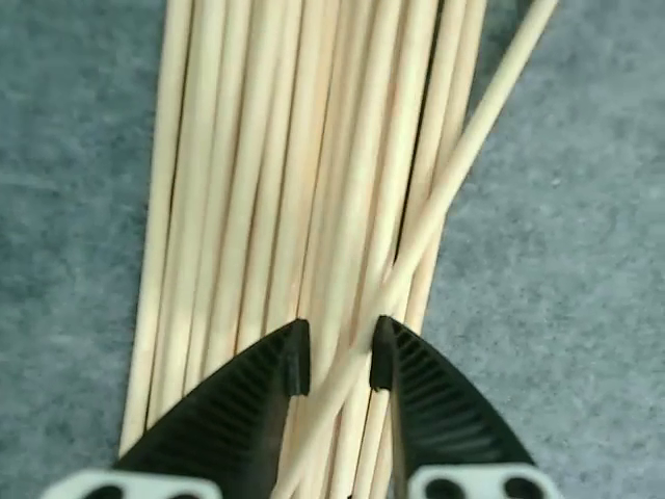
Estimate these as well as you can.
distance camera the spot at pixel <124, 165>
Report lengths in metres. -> 0.125 metres.
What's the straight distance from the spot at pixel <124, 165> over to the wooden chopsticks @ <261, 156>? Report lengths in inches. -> 1.4 inches.
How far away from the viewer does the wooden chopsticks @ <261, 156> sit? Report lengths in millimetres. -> 126 millimetres.
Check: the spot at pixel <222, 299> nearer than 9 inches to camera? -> Yes.
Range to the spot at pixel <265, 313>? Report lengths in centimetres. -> 13.5 centimetres.
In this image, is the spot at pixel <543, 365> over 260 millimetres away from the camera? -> No.
